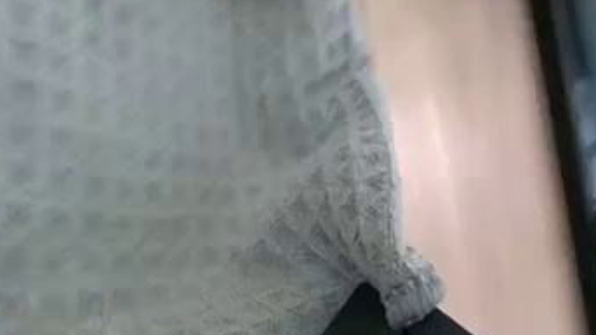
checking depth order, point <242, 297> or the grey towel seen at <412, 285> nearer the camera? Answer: The grey towel seen at <412, 285>, it seems.
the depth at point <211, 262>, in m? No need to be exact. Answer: About 0.13 meters from the camera.
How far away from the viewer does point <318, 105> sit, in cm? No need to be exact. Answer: I'd estimate 15 centimeters.
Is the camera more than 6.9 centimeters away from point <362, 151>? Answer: yes
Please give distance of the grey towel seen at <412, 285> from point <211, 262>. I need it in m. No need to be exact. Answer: Roughly 0.06 meters.
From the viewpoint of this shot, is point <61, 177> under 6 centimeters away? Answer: no
